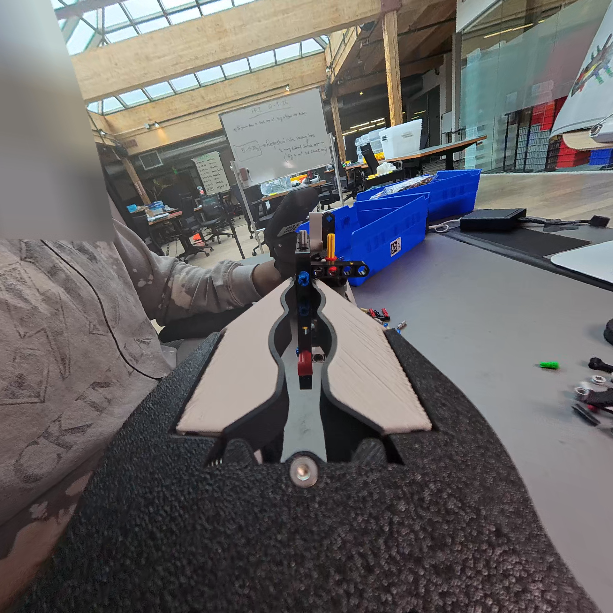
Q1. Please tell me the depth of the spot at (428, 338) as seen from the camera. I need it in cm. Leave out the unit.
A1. 30

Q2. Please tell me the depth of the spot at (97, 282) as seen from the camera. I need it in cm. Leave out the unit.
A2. 31

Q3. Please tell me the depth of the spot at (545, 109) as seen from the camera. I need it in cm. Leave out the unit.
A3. 381

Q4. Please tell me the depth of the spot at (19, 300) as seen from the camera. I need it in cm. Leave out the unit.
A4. 22

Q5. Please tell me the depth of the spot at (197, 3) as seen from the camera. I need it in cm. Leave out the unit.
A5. 426

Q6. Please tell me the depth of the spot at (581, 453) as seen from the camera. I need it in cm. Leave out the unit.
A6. 17

